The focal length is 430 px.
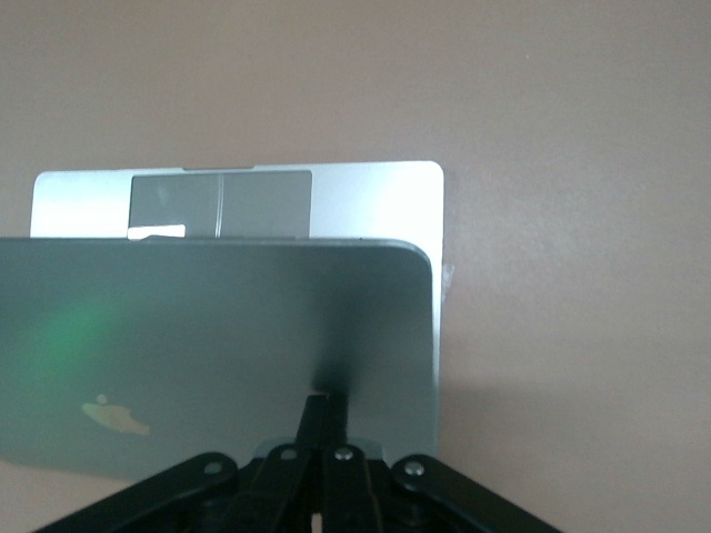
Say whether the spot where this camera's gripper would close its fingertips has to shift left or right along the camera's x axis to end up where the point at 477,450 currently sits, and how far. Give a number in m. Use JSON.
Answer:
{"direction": "right", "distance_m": 0.080}

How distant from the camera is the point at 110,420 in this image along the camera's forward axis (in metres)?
0.205

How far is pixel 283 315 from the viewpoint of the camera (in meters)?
0.137

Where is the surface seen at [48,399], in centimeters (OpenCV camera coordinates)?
(-14.7, 6.2, 20.2)

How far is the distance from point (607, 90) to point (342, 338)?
23.3 centimetres

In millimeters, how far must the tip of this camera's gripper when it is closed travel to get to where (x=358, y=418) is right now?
11

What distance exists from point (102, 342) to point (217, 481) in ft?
0.286

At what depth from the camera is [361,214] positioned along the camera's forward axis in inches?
10.52

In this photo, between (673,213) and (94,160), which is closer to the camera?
(673,213)

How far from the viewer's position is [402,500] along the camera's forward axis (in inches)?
4.19

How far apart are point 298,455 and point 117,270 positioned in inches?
3.14

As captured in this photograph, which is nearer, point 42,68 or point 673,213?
point 673,213

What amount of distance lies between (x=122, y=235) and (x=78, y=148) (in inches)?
3.27

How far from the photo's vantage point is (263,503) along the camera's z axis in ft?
0.295

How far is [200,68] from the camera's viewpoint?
31.3 cm

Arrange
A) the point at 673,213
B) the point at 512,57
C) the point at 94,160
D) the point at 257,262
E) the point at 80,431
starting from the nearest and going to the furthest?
the point at 257,262, the point at 80,431, the point at 673,213, the point at 512,57, the point at 94,160

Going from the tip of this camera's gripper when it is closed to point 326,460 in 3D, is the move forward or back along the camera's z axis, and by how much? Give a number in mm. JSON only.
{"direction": "back", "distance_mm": 49}

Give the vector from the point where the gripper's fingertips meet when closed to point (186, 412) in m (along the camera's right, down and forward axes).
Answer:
(-0.064, 0.003, 0.022)

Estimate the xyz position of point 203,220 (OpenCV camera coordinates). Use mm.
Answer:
(-104, -32, 289)

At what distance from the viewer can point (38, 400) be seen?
0.671ft

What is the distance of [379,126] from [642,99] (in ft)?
0.517

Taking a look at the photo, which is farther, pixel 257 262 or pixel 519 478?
pixel 519 478

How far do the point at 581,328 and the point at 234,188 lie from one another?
0.232 metres

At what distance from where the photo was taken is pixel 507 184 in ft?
0.860

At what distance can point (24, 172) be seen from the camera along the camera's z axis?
0.334 metres

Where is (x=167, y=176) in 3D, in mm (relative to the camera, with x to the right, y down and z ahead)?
(-134, -65, 299)

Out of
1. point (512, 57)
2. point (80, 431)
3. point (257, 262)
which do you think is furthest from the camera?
point (512, 57)
